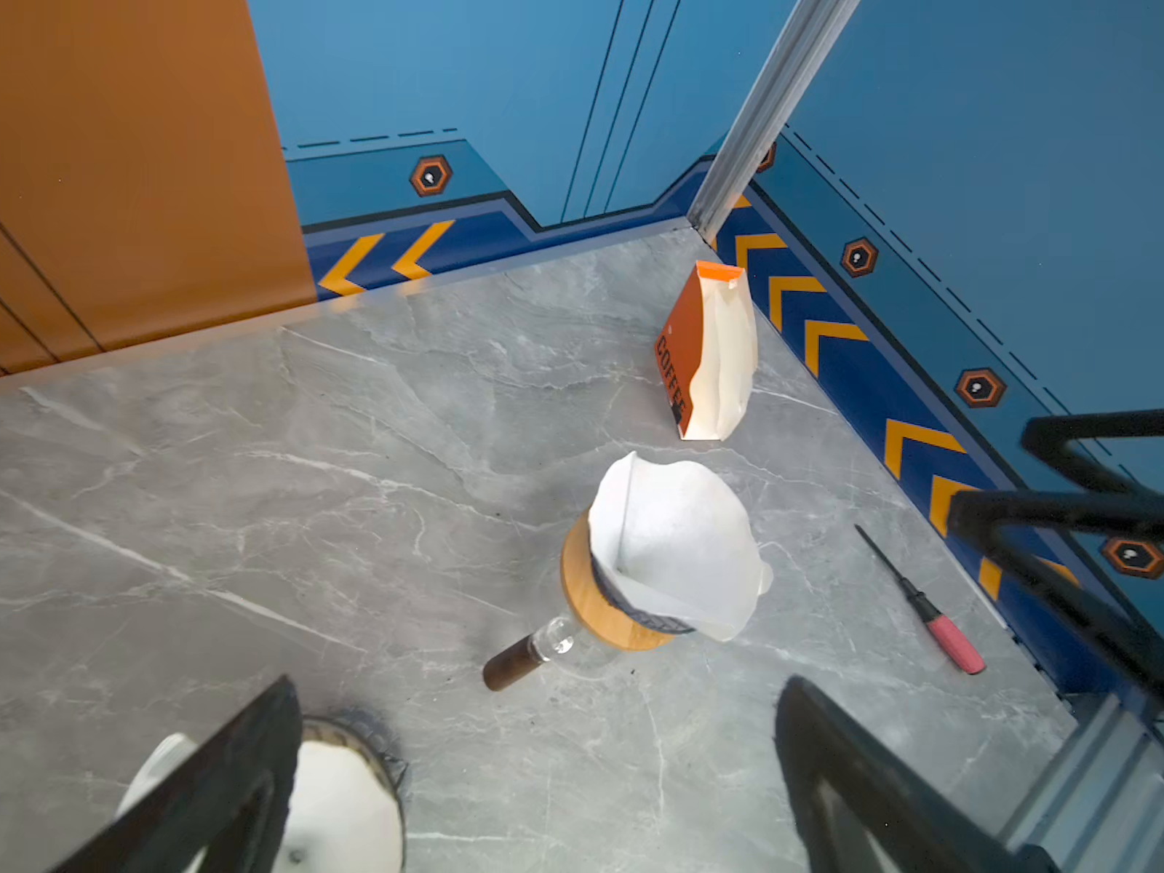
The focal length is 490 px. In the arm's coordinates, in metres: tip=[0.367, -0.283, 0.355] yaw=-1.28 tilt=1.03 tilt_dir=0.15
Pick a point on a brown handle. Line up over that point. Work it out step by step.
Brown handle: at (508, 665)
Where the gripper would land: (438, 739)
Error right in the picture ≈ 0.043 m
Error up in the picture ≈ 0.042 m
Picture right, in the arm's axes = (cos(yaw), sin(yaw)) = (cos(-1.28), sin(-1.28)) = (0.287, -0.958)
Picture up, in the arm's axes = (-sin(yaw), cos(yaw)) = (0.958, 0.287)
Move = error right × picture right + error up × picture up = 0.043 × (0.287, -0.958) + 0.042 × (0.958, 0.287) = (0.053, -0.029) m
Target = tip + move = (0.367, -0.283) + (0.053, -0.029) = (0.420, -0.312) m
Length of the move = √(0.053² + (-0.029)²) = 0.060 m
Lined up before moving (within 0.02 m)? 0.060 ≥ 0.02, so no
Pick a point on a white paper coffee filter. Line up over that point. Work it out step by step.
White paper coffee filter: at (673, 547)
Where the gripper would land: (438, 739)
Error right in the picture ≈ 0.139 m
Error up in the picture ≈ 0.102 m
Picture right, in the arm's axes = (cos(yaw), sin(yaw)) = (cos(-1.28), sin(-1.28)) = (0.287, -0.958)
Picture up, in the arm's axes = (-sin(yaw), cos(yaw)) = (0.958, 0.287)
Move = error right × picture right + error up × picture up = 0.139 × (0.287, -0.958) + 0.102 × (0.958, 0.287) = (0.138, -0.104) m
Target = tip + move = (0.367, -0.283) + (0.138, -0.104) = (0.505, -0.387) m
Length of the move = √(0.138² + (-0.104)²) = 0.173 m
Lined up before moving (within 0.02 m)? 0.173 ≥ 0.02, so no
